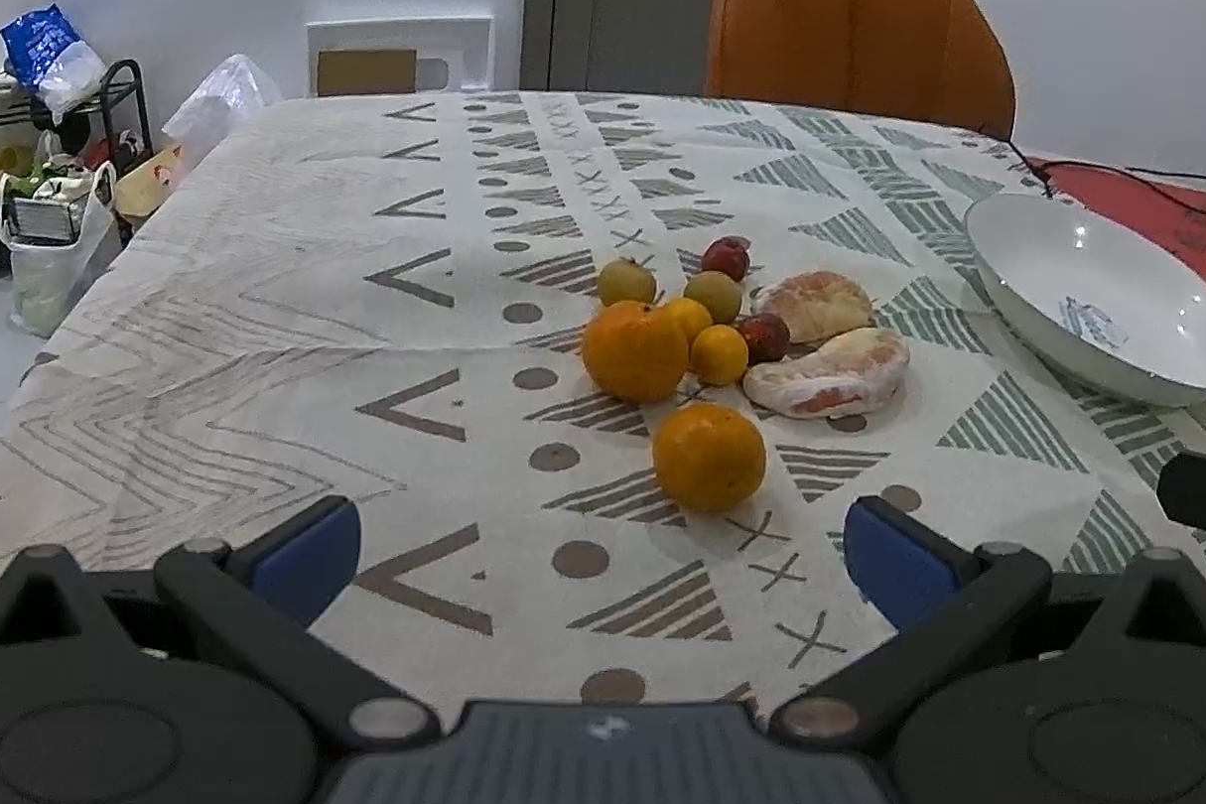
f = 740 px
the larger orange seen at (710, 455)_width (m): 0.038
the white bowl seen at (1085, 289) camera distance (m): 0.411
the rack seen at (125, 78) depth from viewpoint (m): 1.505
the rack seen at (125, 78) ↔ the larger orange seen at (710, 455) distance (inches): 74.9
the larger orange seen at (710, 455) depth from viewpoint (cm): 24.1
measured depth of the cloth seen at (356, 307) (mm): 329
